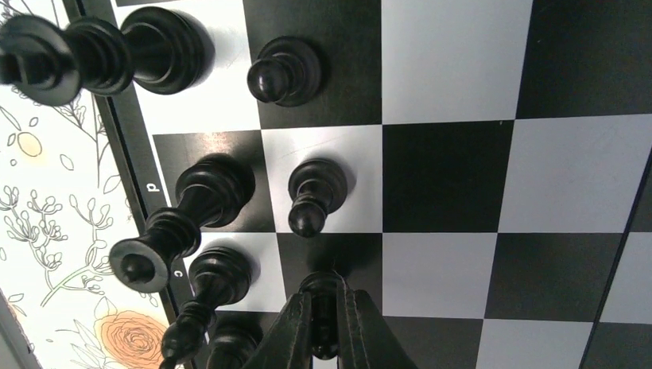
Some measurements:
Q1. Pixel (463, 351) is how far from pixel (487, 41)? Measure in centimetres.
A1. 9.5

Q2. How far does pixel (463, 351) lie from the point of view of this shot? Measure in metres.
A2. 0.113

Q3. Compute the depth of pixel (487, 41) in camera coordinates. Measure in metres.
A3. 0.076

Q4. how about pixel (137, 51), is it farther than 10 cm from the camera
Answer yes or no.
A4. no

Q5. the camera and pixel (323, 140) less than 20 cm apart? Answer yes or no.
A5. yes

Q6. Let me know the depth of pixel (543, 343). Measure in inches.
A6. 4.2

